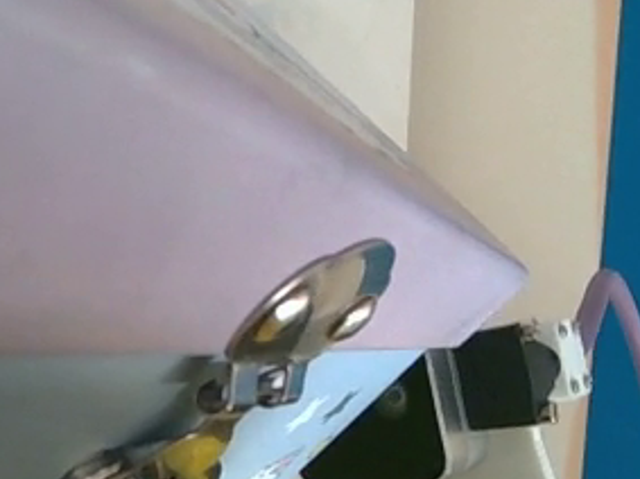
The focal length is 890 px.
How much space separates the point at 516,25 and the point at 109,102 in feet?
2.10

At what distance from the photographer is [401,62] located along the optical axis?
605 mm

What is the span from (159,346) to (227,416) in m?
0.02

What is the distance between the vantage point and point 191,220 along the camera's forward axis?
0.06 meters

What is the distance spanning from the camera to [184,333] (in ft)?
0.23

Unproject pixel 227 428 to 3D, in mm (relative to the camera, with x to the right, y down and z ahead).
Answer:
(-10, 19, 90)

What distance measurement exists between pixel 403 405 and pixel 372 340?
0.344ft

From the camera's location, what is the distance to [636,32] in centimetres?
63.6

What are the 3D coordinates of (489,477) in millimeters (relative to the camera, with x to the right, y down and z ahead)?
(38, 55, 209)

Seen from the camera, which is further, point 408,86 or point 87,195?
point 408,86

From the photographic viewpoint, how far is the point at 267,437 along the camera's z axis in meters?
0.10

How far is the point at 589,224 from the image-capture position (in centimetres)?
64.7

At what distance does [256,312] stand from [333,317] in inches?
0.55

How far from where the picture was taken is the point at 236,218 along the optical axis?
0.07m

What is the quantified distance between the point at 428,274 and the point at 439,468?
11.0 centimetres

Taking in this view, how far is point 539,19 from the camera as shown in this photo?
652 millimetres

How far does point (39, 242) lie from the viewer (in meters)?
0.05

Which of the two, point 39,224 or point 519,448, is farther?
point 519,448

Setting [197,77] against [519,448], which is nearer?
[197,77]

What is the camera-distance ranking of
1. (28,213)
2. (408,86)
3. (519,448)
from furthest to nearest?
(408,86), (519,448), (28,213)

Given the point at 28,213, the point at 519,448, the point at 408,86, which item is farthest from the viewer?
the point at 408,86

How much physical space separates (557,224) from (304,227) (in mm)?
600

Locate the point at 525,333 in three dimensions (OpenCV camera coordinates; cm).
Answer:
(4.5, 2.1, 20.6)
